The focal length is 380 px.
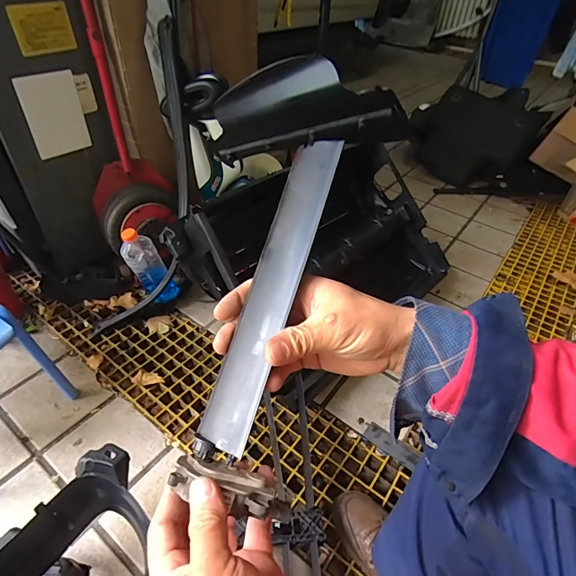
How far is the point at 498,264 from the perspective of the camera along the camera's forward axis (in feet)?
5.152

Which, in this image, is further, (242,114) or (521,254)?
(521,254)

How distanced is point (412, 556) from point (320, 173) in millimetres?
562

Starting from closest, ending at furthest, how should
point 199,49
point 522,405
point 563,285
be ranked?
point 522,405, point 199,49, point 563,285

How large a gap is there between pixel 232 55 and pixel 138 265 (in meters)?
0.859

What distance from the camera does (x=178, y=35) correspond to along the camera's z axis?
3.610ft

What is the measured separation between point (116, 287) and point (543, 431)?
125.1cm

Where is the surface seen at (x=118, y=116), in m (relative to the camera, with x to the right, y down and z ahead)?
(-0.522, -0.529, 1.182)

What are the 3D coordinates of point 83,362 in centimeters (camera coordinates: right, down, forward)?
(-56.8, 20.6, 106.4)

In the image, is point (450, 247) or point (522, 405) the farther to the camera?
point (450, 247)

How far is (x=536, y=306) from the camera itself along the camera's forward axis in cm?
139.1

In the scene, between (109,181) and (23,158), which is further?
(109,181)

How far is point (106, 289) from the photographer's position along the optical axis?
125.7 cm

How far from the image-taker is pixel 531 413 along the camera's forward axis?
1.009 ft

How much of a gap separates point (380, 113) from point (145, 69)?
1.072 metres

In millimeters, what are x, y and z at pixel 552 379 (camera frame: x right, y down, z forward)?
(211, 73, 306)

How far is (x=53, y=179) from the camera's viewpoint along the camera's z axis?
44.62 inches

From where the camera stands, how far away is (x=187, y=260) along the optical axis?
899 mm

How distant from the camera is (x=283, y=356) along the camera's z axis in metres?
0.286

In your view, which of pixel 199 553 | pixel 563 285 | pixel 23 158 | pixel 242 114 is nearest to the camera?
pixel 199 553

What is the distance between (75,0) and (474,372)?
1.252m

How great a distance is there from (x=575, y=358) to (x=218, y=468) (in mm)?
307

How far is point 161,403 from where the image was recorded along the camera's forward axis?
3.261 ft
